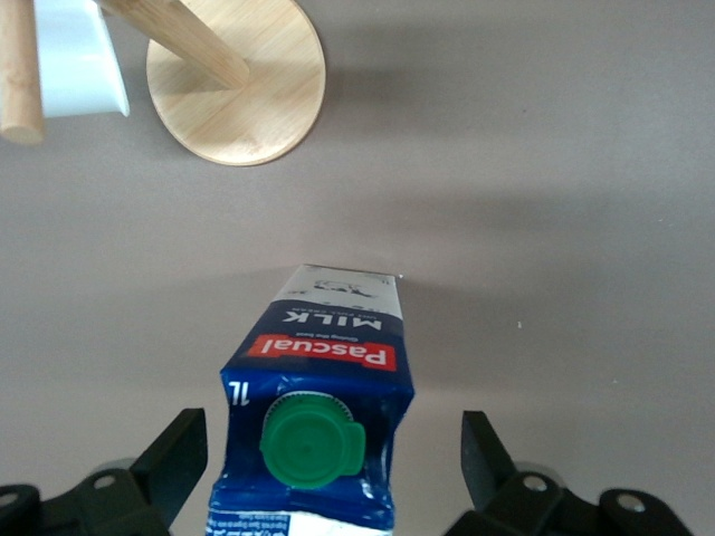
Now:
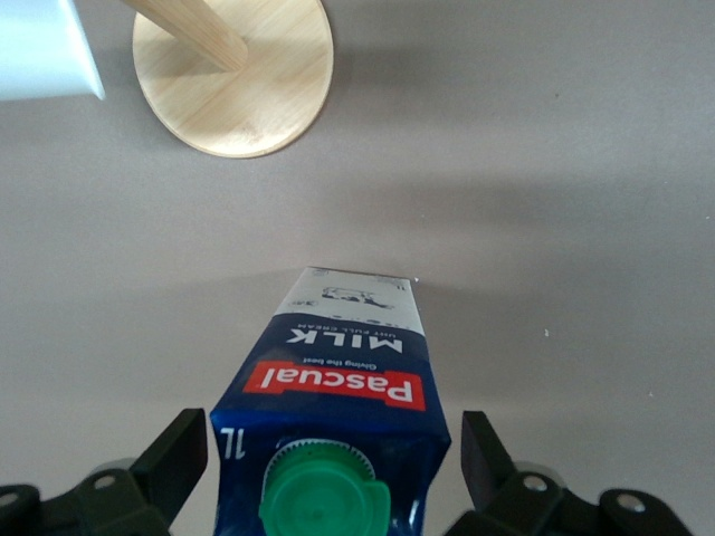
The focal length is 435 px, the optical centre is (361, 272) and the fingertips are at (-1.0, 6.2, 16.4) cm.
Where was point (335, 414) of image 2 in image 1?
[321, 372]
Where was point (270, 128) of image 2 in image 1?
[269, 140]
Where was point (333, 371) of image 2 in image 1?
[321, 342]
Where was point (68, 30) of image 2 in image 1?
[105, 62]
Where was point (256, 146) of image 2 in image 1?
[256, 155]
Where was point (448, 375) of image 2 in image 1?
[430, 364]
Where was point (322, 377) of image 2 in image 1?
[311, 346]
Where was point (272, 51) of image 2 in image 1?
[270, 72]
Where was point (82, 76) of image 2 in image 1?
[113, 97]
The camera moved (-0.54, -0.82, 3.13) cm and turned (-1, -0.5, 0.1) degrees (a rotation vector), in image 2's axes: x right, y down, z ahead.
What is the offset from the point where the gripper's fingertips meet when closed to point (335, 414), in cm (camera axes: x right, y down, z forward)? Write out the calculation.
Same point in image 1: (321, 372)
Lens distortion: small
Without the rotation = (321, 372) rotated by (1, 0.5, -0.1) degrees = (325, 364)
Disparity in y = 364 - 414 = -50 px
Pixels from centre = 364 - 272 = 92 px
Depth = (focal length * move down - pixels from centre * move ahead) / disparity = (435 * (-0.82) - 92 * 3.13) / (-50) = (-356.7 - 287.96) / (-50) = -644.66 / (-50) = 12.9 cm
Right of the camera = (x - centre x) * depth / focal length = (335 - 361) * 12.9 / 435 = -0.8 cm
Down from the camera = (y - centre y) * depth / focal length = (414 - 272) * 12.9 / 435 = 4.2 cm
Offset = (right, down, depth) - fingertips = (-0.8, 4.2, 12.9) - (-1.0, 6.2, 16.4) = (0.2, -2.0, -3.5) cm
Would the fingertips close on that exact spot? no
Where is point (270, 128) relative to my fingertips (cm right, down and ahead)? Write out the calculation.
Same point in image 1: (269, 140)
Lens distortion: small
Without the rotation = (269, 140) rotated by (1, 0.5, -0.1) degrees = (272, 132)
Disparity in y = 132 - 128 = 4 px, too small to triangulate
Estimated depth ≈ 27.8 cm
Right of the camera = (x - centre x) * depth / focal length = (270 - 361) * 27.8 / 435 = -5.8 cm
Down from the camera = (y - centre y) * depth / focal length = (128 - 272) * 27.8 / 435 = -9.2 cm
Offset = (right, down, depth) - fingertips = (-5.8, -9.2, 27.8) - (-1.0, 6.2, 16.4) = (-4.8, -15.4, 11.4) cm
Would the fingertips close on that exact spot? no
